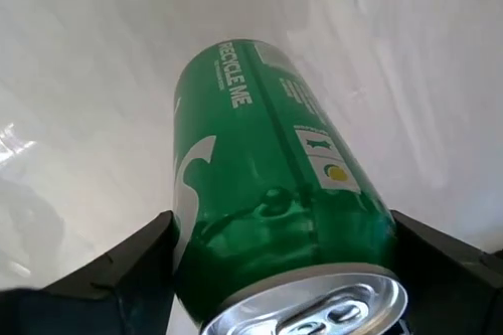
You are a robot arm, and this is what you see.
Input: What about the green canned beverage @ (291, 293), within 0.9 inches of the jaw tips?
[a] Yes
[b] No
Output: b
